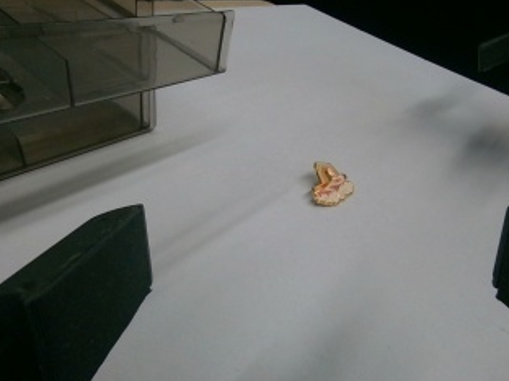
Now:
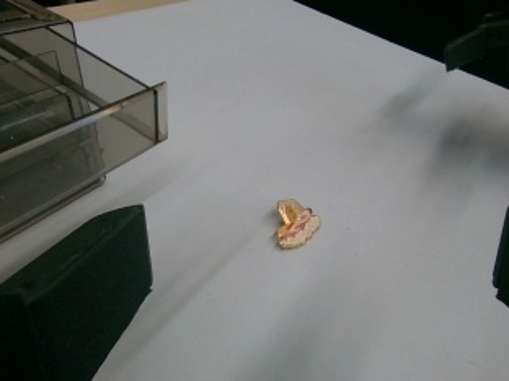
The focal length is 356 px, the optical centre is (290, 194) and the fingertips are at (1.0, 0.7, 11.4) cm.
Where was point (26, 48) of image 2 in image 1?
out of view
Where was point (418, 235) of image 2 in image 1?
[444, 215]
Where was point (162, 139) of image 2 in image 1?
[221, 71]
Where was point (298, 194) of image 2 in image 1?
[332, 161]
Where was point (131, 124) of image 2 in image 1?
[189, 53]
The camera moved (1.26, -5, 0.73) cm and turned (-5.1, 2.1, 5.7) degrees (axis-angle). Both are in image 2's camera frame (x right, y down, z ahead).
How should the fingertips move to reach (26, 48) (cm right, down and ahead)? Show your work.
Same point in image 1: out of view, so can't triangulate
Estimated depth ≈ 15.6 cm
Right of the camera ≈ -11.7 cm
Down from the camera ≈ -6.5 cm
From the fingertips = (right, down, depth) − fingertips = (-11.7, -6.5, 15.6) − (1.0, 0.7, 11.4) = (-12.7, -7.2, 4.2) cm
Between the fingers? no
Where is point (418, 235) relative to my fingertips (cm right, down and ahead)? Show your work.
Same point in image 1: (444, 215)
Lens distortion: small
Without the rotation = (444, 215) rotated by (5.1, -2.1, -5.7) degrees = (429, 169)
Shift in y = 169 − 235 = -66 px
Pixels from centre = 169 − 194 = -25 px
Depth = (focal length × move down − pixels from centre × move ahead) ÷ shift = (356 × (-5) − (-25) × 0.73) ÷ (-66) = (-1780 − (-18.25)) ÷ (-66) = -1761.75 ÷ (-66) = 26.7 cm
Right of the camera = (x − centre x) × depth ÷ focal length = (418 − 290) × 26.7 ÷ 356 = 9.6 cm
Down from the camera = (y − centre y) × depth ÷ focal length = (235 − 194) × 26.7 ÷ 356 = 3.1 cm
From the fingertips = (right, down, depth) − fingertips = (9.6, 3.1, 26.7) − (1.0, 0.7, 11.4) = (8.6, 2.4, 15.3) cm
Between the fingers? no
